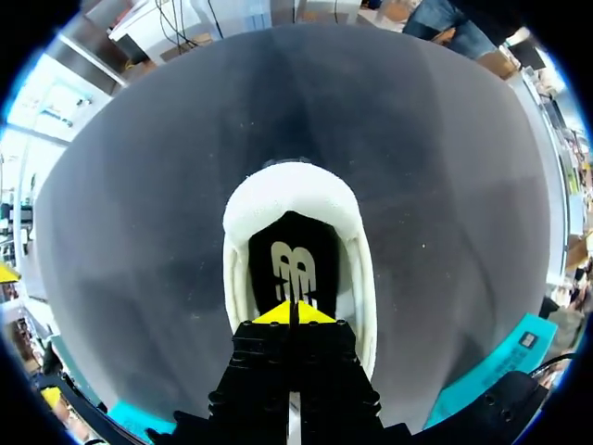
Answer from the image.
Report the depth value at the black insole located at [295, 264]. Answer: The camera is separated from the black insole located at [295, 264] by 12.8 centimeters.
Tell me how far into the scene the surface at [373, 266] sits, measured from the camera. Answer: The z-distance from the camera to the surface at [373, 266] is 17.7 centimeters.
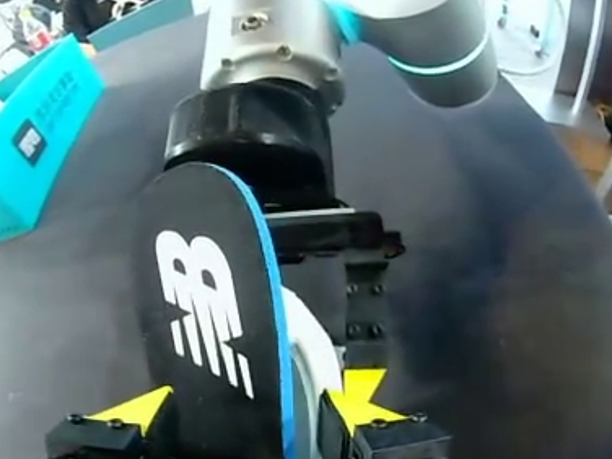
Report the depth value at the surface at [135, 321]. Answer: The camera is separated from the surface at [135, 321] by 24.7 centimeters.
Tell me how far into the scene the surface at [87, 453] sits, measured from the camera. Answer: The z-distance from the camera to the surface at [87, 453] is 5.7 centimeters.
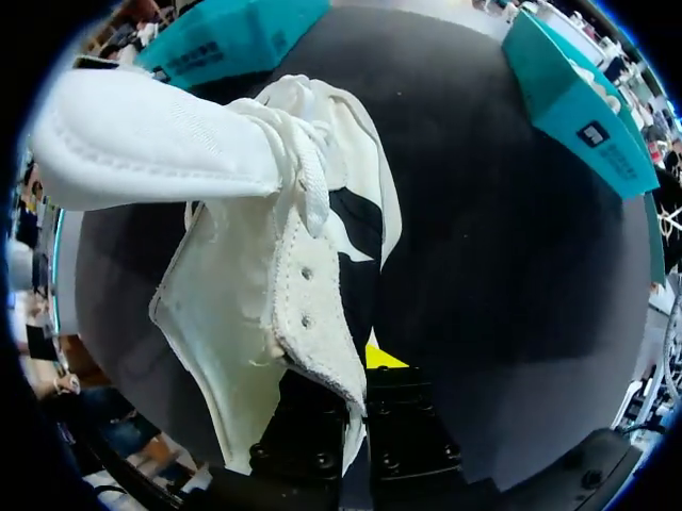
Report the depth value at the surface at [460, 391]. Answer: The camera is separated from the surface at [460, 391] by 19.7 centimeters.
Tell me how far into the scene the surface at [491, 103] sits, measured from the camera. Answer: The z-distance from the camera to the surface at [491, 103] is 22.4 centimeters.
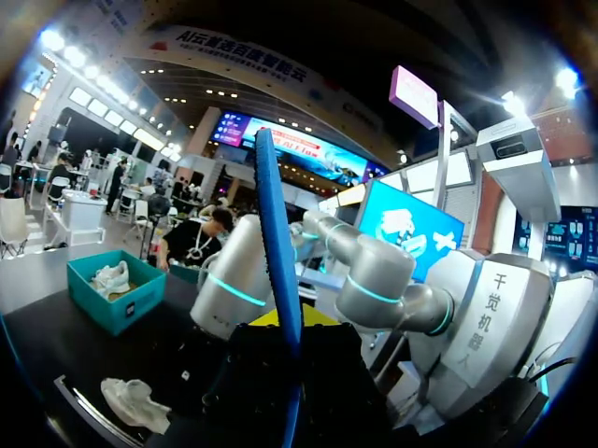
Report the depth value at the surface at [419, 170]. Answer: The camera is separated from the surface at [419, 170] by 302.4 centimeters.
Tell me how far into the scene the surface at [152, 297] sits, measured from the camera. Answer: The z-distance from the camera to the surface at [152, 297] is 60.7 centimeters.
